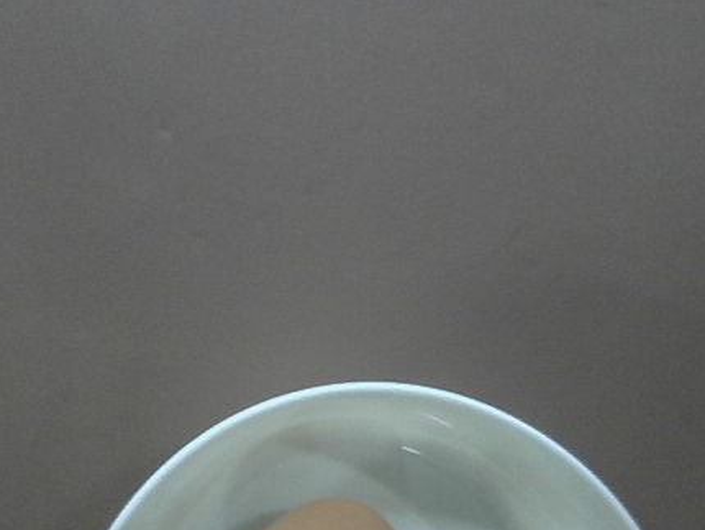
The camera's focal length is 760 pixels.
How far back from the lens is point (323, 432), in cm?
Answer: About 19.1 cm from the camera.
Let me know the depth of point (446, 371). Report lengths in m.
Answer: Approximately 0.199 m.
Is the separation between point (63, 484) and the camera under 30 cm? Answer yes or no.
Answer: Yes
